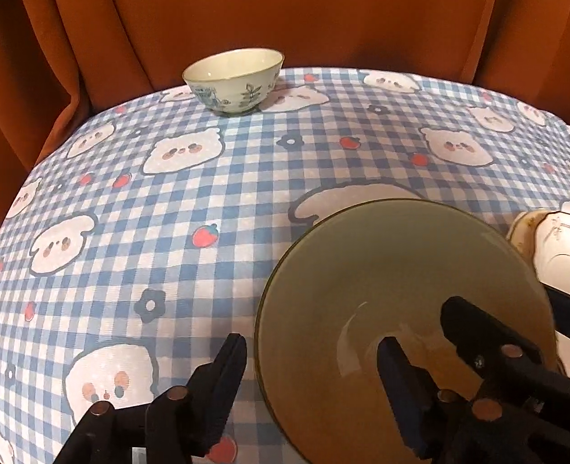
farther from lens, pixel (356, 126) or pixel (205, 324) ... pixel (356, 126)
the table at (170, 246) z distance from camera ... 22.3 centimeters
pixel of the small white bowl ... (234, 83)
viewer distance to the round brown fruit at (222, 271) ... no round brown fruit in view
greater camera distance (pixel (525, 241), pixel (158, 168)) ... pixel (158, 168)
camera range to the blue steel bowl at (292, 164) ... no blue steel bowl visible
